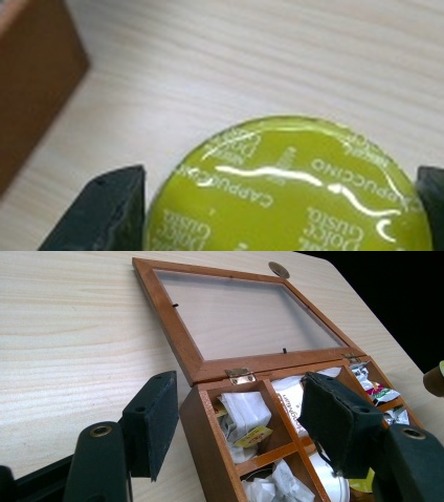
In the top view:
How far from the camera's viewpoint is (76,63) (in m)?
0.208

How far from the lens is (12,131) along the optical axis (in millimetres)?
185

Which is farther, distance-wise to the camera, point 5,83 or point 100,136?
point 100,136

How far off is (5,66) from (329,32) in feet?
0.420

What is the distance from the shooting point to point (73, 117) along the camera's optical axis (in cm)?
20.8

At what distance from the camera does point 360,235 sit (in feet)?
0.260

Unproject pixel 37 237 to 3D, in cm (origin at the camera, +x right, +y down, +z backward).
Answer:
(-6.5, 3.9, -18.2)

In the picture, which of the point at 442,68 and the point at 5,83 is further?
the point at 442,68

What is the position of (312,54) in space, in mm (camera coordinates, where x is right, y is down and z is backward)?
(37, -29, -219)

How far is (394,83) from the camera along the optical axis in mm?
209

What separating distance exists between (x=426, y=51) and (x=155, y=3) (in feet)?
0.386

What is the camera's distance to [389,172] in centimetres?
8.4

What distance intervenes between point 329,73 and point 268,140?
0.436ft

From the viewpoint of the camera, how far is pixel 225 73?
21.6cm

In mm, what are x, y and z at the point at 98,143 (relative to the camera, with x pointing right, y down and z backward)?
(-47, 7, -202)

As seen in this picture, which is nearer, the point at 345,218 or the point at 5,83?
the point at 345,218

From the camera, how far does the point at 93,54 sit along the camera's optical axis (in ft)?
0.738

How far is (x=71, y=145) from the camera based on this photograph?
202mm

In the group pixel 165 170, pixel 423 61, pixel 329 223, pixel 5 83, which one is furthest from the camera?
pixel 423 61

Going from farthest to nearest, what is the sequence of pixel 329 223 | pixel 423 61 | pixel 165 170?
1. pixel 423 61
2. pixel 165 170
3. pixel 329 223

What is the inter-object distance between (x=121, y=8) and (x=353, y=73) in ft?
0.345

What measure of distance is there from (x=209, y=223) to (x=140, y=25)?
0.164m

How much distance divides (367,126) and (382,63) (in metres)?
0.031
